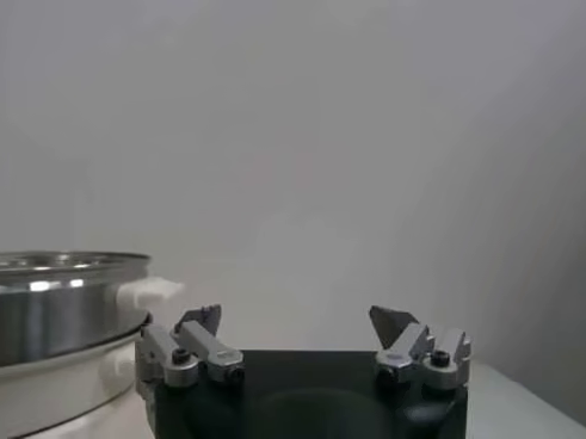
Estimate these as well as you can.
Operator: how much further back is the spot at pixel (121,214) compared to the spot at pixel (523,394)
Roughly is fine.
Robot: 113mm
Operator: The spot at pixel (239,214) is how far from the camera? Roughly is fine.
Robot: 695mm
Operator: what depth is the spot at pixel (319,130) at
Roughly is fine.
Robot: 700mm
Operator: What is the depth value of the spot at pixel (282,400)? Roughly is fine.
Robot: 137mm
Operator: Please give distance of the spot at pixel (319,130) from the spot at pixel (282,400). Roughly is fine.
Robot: 607mm
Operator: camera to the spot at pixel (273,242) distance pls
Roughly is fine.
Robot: 697mm
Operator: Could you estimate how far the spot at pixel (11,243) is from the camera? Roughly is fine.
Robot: 697mm
